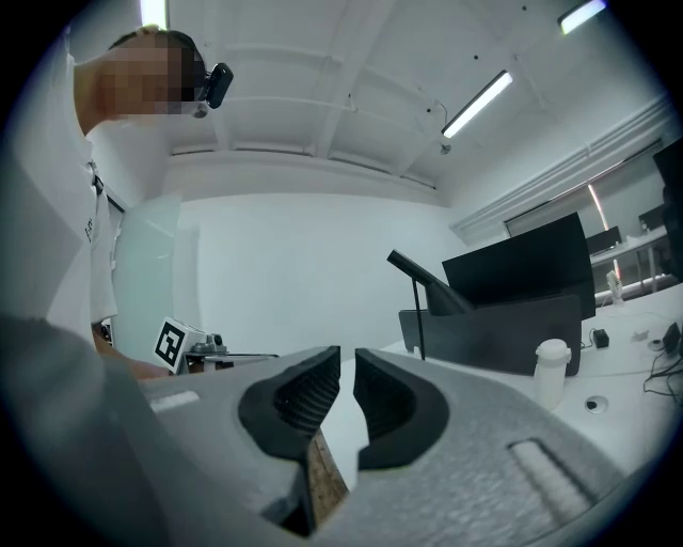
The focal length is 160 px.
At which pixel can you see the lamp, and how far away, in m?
(427, 285), 0.453 m

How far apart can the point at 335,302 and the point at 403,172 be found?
8.945 ft

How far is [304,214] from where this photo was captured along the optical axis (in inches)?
70.61

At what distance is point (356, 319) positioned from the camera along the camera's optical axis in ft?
5.552

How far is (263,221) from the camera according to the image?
5.270ft

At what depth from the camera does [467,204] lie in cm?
258.8

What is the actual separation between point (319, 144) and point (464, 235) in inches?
126.34

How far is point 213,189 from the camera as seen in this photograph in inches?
64.84

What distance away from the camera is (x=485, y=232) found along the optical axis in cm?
248.5

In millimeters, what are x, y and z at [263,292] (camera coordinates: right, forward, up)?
(-768, 1445, -205)

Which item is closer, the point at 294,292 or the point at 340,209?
the point at 294,292

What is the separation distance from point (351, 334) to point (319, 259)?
0.877 metres

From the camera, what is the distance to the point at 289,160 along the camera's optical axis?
2084 millimetres

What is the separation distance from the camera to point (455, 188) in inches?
108.43

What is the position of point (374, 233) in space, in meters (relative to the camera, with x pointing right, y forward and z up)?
(0.400, 2.047, 0.486)

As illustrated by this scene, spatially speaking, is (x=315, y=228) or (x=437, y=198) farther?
(x=437, y=198)

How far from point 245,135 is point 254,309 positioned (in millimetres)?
2455

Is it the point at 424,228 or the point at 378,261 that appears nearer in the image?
the point at 378,261
